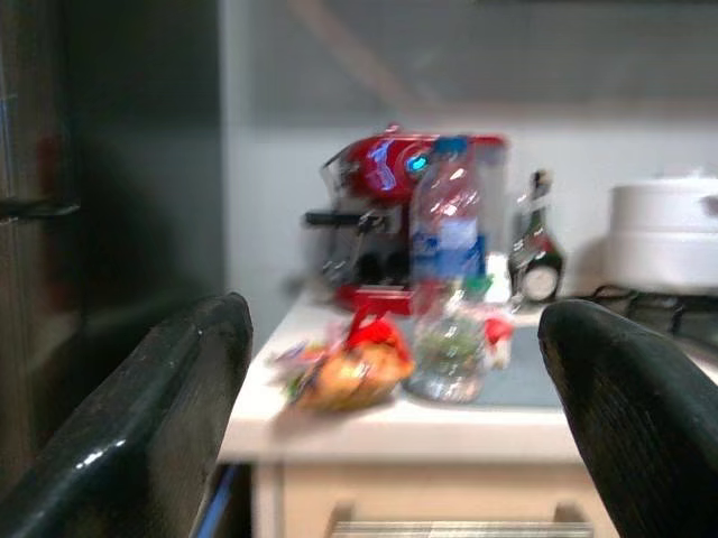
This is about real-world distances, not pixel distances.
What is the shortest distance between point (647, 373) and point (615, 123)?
960 mm

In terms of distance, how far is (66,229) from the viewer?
361 mm

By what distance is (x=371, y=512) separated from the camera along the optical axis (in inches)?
14.32

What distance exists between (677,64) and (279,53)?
75.1 cm

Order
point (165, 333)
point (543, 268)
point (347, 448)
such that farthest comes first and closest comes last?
point (543, 268) > point (347, 448) > point (165, 333)

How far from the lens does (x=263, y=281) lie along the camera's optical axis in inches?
34.55

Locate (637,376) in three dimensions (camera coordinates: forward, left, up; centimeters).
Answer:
(6.7, -4.1, -1.6)

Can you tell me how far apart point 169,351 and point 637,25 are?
3.500ft

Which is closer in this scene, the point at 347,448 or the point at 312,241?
the point at 347,448

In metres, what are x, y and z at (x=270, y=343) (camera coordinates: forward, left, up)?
(0.551, 0.110, -0.089)

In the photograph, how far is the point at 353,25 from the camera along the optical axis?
84.7 cm

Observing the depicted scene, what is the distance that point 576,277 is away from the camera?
893 mm

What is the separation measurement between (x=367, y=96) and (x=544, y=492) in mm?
720

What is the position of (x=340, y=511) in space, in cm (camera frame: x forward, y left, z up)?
(36.2, 1.7, -19.3)

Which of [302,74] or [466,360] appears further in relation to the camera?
[302,74]

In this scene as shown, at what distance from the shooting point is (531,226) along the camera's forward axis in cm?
82.1

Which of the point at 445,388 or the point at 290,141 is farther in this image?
the point at 290,141

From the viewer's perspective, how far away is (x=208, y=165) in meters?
0.767

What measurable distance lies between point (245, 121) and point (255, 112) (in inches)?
1.00

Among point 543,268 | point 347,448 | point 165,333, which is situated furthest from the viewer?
point 543,268

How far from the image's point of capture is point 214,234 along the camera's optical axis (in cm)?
79.8

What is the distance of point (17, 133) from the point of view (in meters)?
0.309

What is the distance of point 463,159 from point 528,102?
1.982ft
